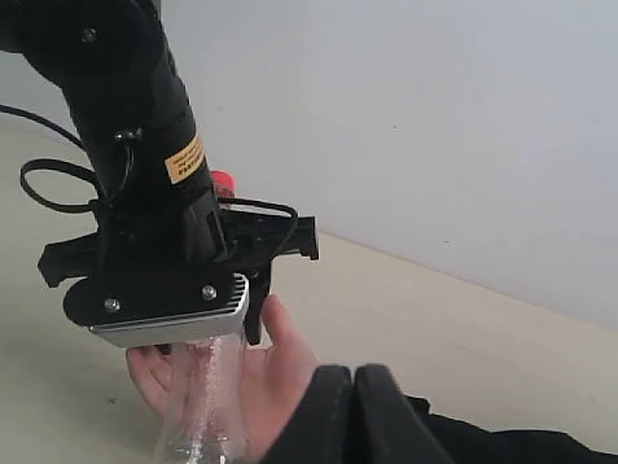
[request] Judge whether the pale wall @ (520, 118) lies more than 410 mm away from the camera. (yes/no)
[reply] yes
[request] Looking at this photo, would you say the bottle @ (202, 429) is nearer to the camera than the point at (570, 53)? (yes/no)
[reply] yes
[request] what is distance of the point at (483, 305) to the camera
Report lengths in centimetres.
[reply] 73.7 cm
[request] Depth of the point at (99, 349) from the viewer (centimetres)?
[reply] 58.3 cm
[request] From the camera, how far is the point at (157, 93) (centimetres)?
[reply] 29.2 cm
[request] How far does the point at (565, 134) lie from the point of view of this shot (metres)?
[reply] 0.662 m
